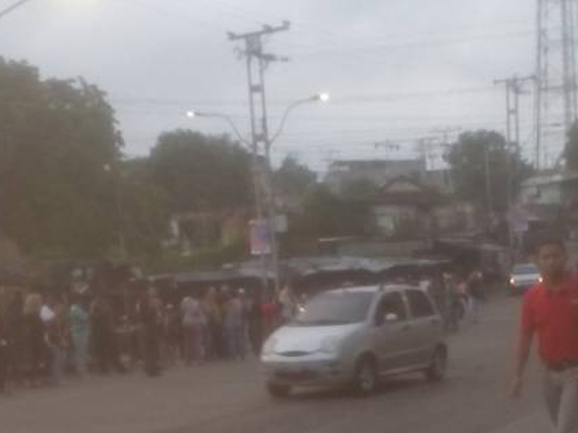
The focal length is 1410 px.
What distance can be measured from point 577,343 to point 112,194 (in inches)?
1633

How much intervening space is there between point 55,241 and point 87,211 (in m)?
2.02

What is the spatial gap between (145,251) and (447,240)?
16391mm

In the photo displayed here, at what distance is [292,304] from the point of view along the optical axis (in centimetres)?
3694

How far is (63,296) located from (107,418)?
12.8 m

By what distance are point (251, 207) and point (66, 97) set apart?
31598 mm

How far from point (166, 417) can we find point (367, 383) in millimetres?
3491

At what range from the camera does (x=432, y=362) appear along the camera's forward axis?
903 inches

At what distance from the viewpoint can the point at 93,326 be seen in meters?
28.5

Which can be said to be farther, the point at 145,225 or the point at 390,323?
the point at 145,225

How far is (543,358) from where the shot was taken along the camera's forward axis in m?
9.90

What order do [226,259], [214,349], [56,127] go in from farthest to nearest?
1. [226,259]
2. [56,127]
3. [214,349]

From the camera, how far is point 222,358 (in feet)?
109

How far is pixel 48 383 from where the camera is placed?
1027 inches

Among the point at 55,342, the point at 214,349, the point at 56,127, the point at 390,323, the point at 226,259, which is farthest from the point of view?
the point at 226,259

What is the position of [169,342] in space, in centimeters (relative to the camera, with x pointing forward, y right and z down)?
(3222, -274, 290)

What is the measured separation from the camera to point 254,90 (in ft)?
153

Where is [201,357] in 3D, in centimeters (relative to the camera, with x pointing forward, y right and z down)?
(3225, -202, 324)

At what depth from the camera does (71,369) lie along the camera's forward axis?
2862 centimetres

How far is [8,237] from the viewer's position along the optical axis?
4993cm

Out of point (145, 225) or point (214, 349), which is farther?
point (145, 225)

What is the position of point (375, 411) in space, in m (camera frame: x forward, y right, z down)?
(18.33, 1.13, 2.56)

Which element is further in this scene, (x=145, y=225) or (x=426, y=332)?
(x=145, y=225)
